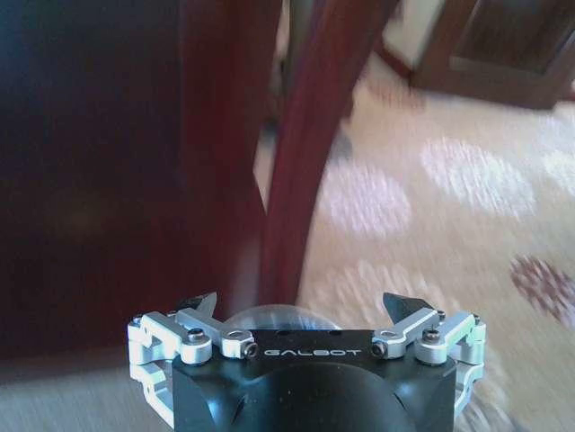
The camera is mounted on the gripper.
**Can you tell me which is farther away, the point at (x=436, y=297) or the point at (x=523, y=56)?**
the point at (x=523, y=56)

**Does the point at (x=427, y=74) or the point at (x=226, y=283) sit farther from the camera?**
the point at (x=427, y=74)

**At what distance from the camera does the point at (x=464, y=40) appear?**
1.6 meters

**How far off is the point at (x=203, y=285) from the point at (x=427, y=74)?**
1.6 meters

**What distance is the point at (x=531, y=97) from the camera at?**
1.8 meters

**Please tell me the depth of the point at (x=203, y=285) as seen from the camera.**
0.6 meters

